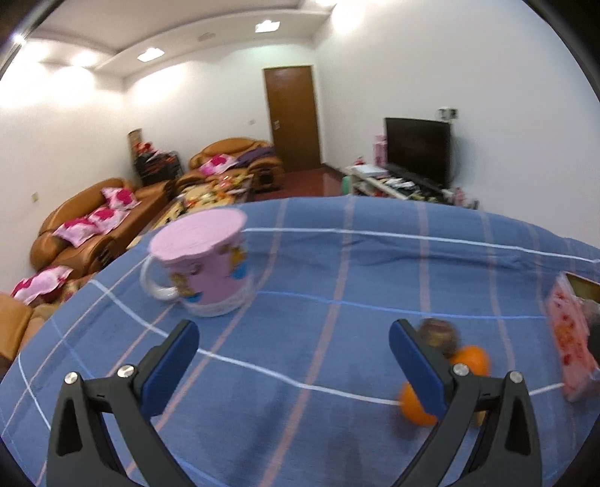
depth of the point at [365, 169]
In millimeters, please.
1930
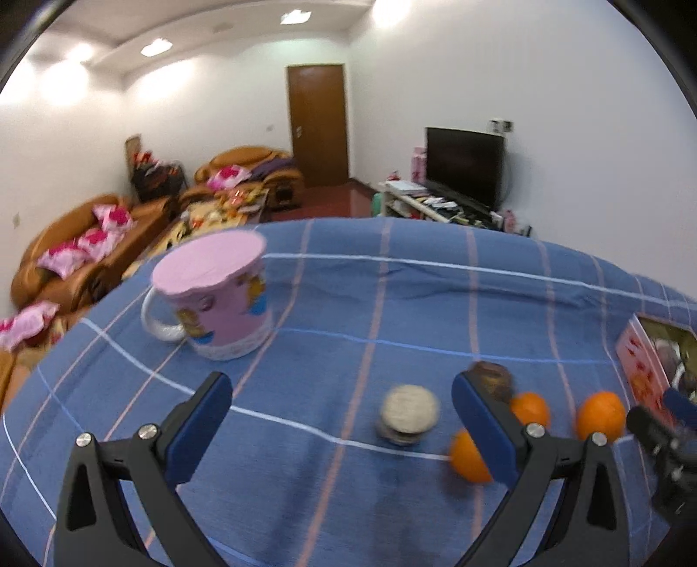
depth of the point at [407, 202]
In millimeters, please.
1786
